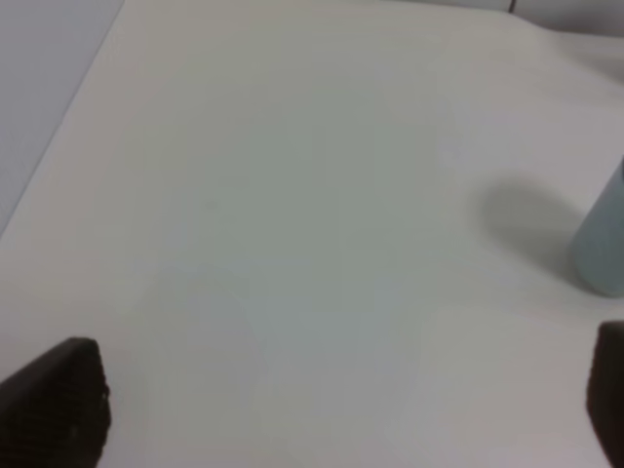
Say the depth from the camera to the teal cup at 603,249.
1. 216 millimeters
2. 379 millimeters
2
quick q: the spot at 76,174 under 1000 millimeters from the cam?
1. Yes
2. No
1
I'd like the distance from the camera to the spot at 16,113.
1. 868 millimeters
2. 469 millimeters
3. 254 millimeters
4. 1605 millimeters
2
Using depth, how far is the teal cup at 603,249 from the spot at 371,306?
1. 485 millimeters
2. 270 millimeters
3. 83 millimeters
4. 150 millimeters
4
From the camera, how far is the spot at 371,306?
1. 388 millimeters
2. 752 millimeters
1
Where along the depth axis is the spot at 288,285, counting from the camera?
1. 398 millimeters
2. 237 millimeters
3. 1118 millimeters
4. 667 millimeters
1
